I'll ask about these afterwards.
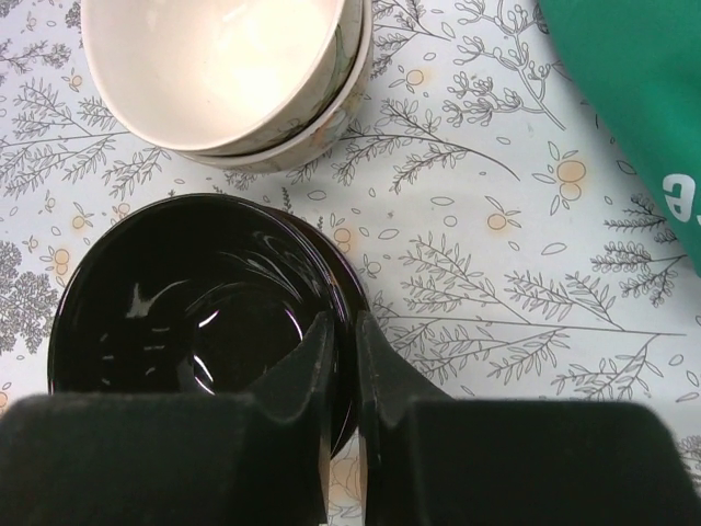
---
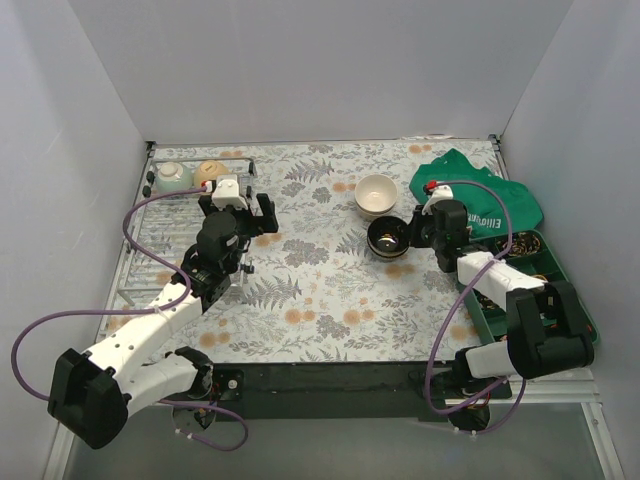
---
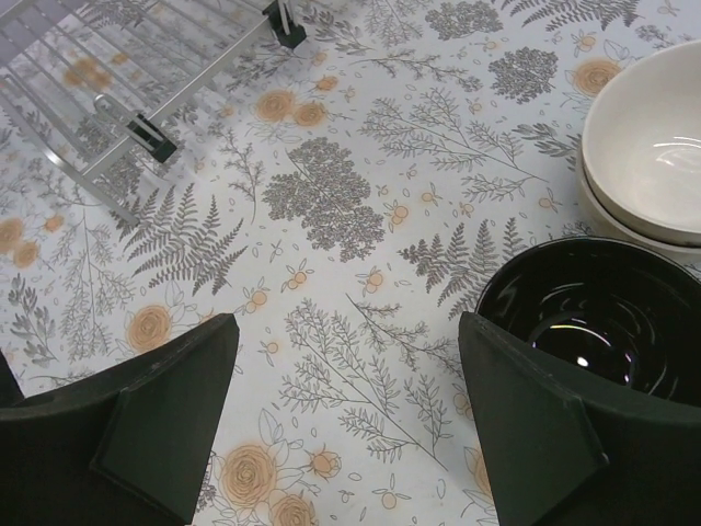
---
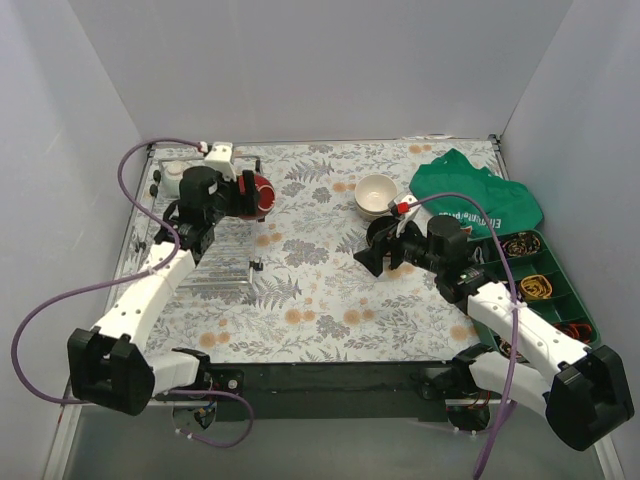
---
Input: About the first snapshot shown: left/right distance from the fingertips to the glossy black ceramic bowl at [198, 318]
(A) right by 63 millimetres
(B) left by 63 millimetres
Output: B
